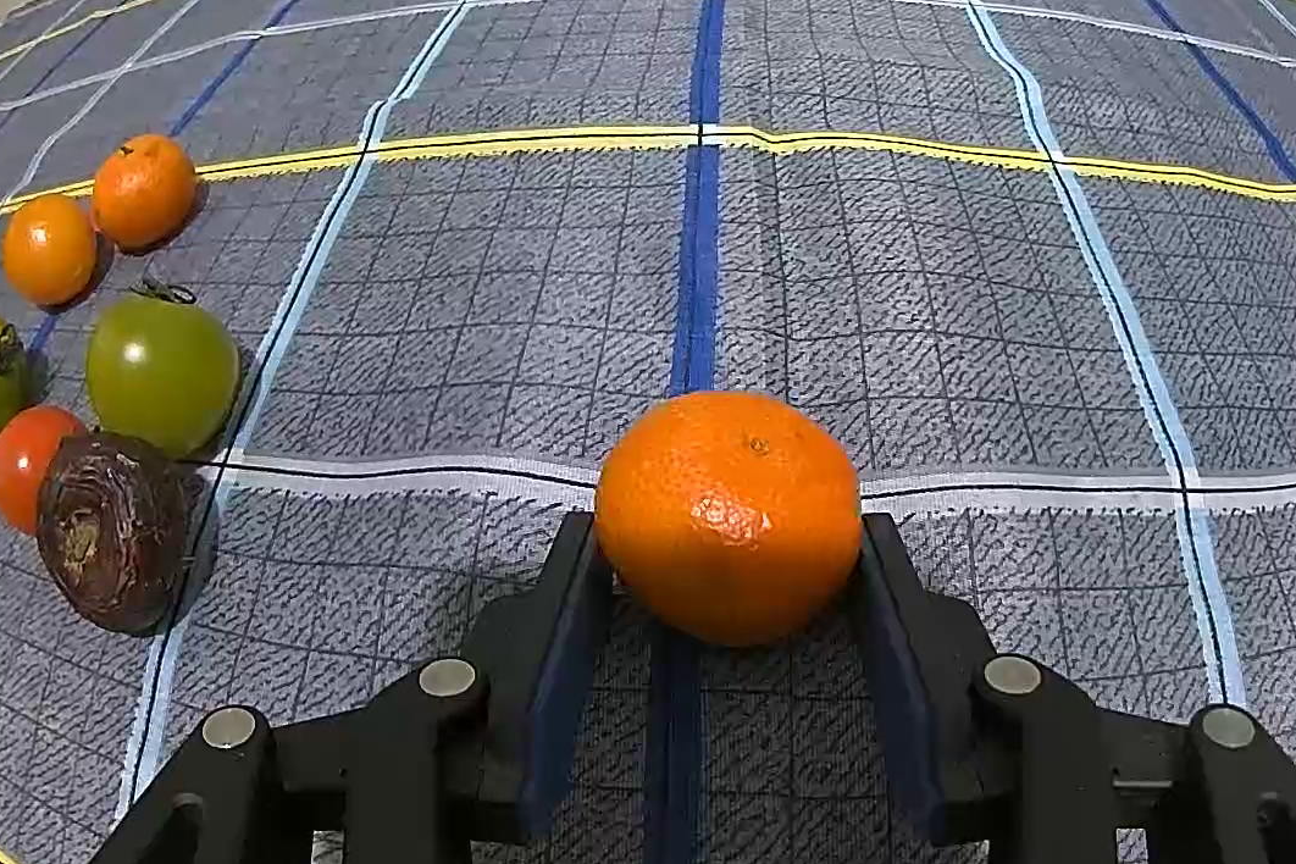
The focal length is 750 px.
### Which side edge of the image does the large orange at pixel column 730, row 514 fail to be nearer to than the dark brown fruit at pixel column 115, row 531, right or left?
Left

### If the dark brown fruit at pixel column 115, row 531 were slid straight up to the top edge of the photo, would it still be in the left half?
Yes

